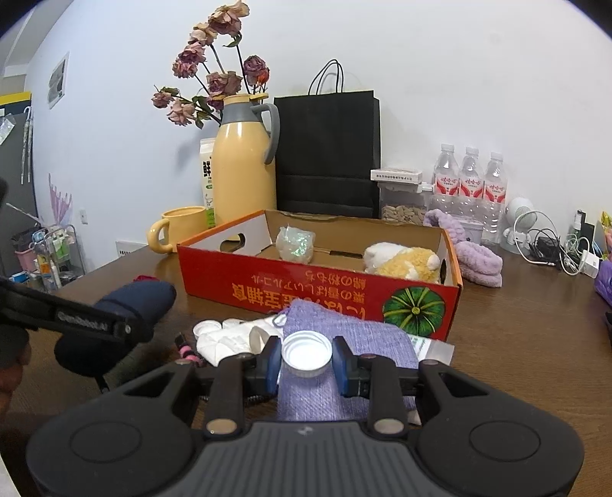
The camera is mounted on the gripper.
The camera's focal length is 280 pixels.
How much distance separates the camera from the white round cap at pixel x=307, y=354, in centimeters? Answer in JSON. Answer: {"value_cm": 14.6}
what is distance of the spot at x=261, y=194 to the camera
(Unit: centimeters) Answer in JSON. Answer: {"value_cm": 57.1}
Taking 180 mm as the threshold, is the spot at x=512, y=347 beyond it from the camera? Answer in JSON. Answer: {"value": true}
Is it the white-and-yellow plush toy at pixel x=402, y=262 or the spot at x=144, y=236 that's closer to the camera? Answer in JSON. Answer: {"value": "white-and-yellow plush toy at pixel x=402, y=262"}
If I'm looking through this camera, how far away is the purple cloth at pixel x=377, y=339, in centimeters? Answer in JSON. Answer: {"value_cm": 19.9}
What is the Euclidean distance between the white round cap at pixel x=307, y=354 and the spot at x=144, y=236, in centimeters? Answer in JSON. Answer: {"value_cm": 123.8}
